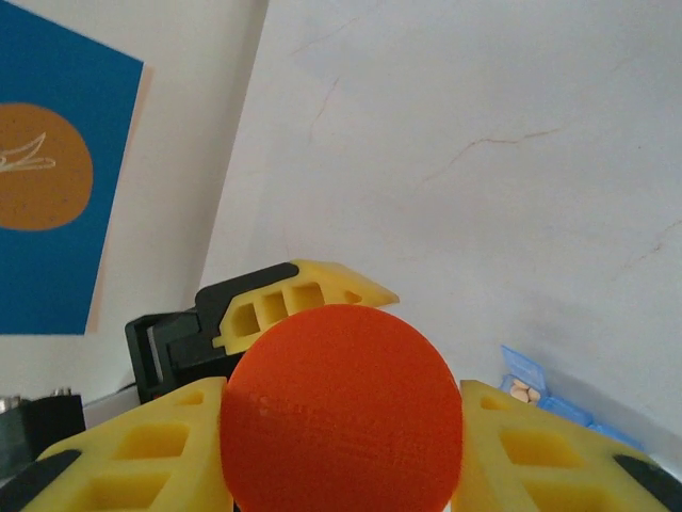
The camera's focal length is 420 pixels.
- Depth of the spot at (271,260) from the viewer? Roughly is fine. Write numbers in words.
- fifty-three centimetres
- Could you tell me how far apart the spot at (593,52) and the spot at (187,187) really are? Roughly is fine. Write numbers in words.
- fifty-eight centimetres
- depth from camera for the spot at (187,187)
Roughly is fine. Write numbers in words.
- sixty-eight centimetres
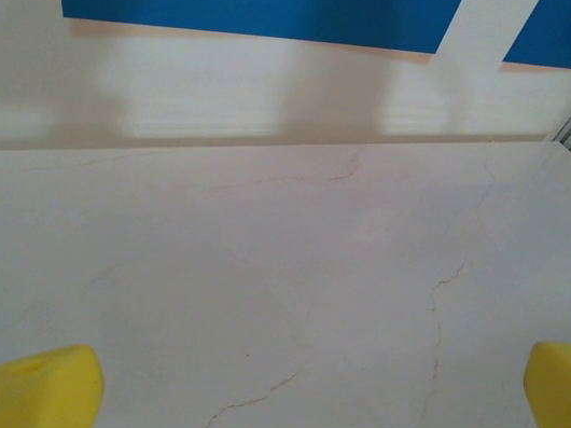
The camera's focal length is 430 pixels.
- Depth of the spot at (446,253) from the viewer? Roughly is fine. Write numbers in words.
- forty-six centimetres
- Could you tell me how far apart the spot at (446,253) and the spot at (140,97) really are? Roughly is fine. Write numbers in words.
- thirty-seven centimetres
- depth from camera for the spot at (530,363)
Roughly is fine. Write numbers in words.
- nine centimetres
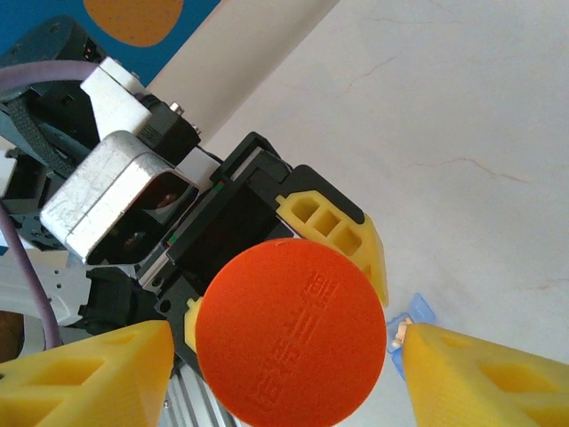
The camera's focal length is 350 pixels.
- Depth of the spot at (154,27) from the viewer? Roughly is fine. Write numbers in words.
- fifty-nine centimetres
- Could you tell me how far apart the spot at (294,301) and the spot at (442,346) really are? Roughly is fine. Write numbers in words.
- three centimetres
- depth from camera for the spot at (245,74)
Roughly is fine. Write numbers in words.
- seventy-two centimetres
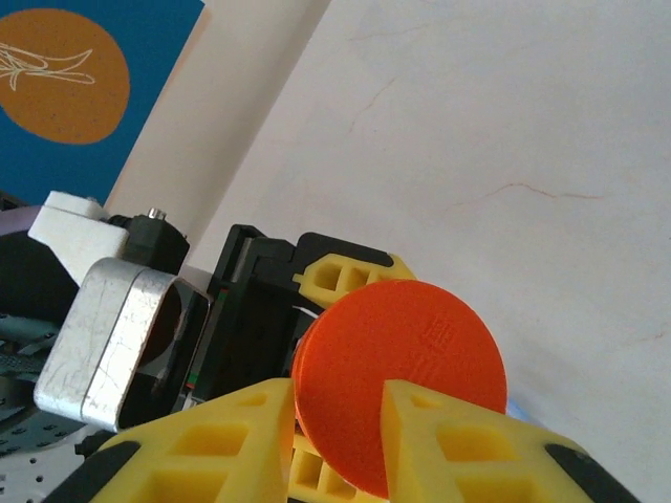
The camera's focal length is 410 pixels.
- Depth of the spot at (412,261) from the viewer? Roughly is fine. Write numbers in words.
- forty centimetres
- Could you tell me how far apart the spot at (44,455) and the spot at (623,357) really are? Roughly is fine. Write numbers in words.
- fifty centimetres
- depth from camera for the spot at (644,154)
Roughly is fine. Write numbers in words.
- thirty centimetres
